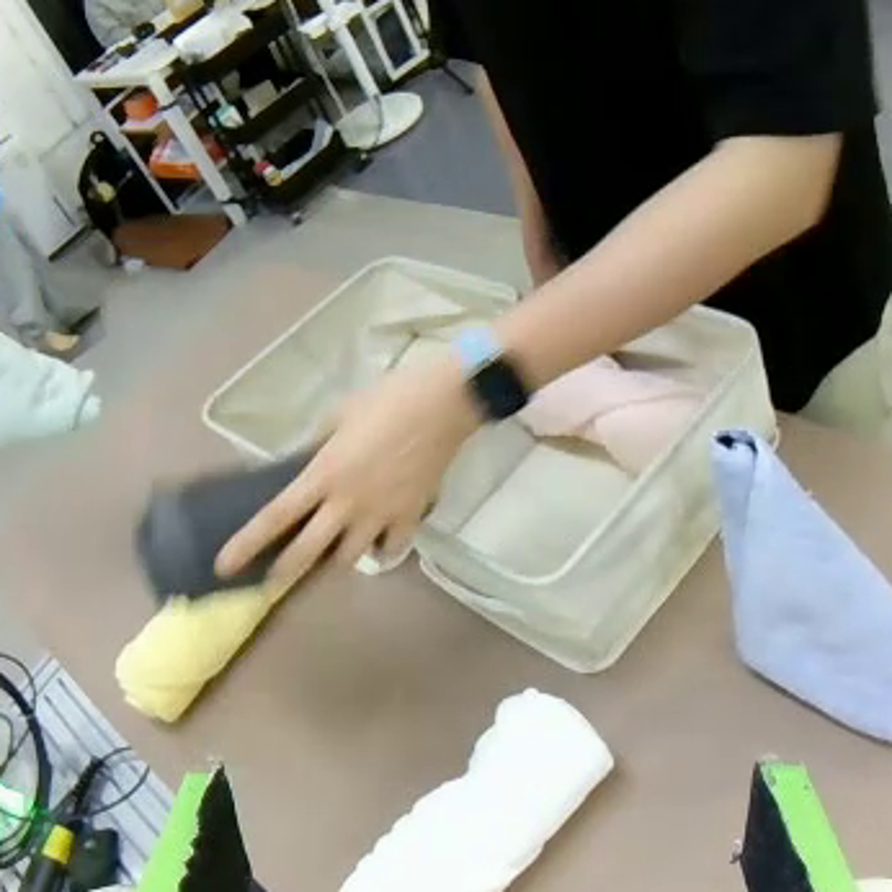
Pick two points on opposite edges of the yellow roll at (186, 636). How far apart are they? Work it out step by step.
Physical span ≈ 7.6 cm
Opposite edges: (160, 613), (221, 668)
Span in pixels = √((221 - 160)² + (668 - 613)²) = 82 px
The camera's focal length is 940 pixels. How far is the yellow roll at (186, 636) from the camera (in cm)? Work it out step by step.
Distance from the camera = focal length · physical span / span in pixels = 940 · 7.6 / 82 = 87.1 cm
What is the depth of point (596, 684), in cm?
72.5
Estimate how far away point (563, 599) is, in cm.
64.5
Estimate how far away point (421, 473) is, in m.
0.60
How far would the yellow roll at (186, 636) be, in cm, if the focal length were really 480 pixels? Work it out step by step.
Distance from the camera = focal length · physical span / span in pixels = 480 · 7.6 / 82 = 44.5 cm
